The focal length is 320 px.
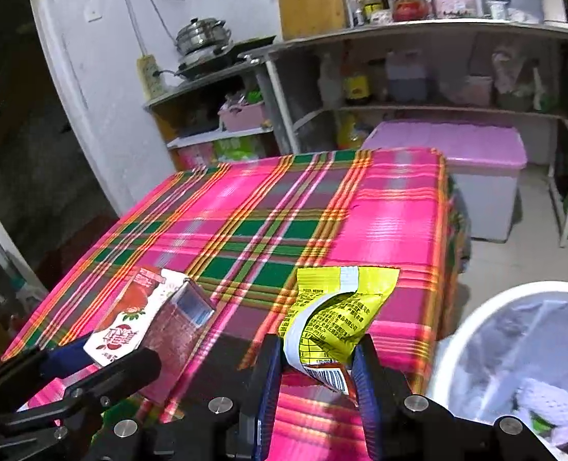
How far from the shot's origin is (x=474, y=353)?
22.6 centimetres

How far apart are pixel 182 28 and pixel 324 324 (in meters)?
1.893

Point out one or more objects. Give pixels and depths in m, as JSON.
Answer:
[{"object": "lilac storage box", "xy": [455, 167], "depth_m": 0.811}, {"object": "crumpled yellow snack wrapper", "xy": [337, 319], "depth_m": 0.115}]

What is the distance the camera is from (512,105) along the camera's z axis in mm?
851

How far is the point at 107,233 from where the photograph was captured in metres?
0.576

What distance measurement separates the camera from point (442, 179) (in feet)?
1.235

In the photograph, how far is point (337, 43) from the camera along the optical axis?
3.663ft

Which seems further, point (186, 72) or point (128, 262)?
point (186, 72)

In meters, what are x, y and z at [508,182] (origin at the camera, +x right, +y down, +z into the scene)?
(0.644, -0.159, 0.748)

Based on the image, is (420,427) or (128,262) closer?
(420,427)

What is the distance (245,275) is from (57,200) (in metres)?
3.428

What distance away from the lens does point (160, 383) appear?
160 mm

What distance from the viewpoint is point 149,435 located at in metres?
0.065

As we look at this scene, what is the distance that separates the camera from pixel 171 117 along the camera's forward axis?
1.481 metres

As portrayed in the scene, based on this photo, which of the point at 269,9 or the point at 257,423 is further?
the point at 269,9

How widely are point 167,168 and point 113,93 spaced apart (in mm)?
500

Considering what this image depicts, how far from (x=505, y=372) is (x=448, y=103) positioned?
1040 mm

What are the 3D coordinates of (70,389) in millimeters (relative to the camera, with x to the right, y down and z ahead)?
(-97, 66, 104)
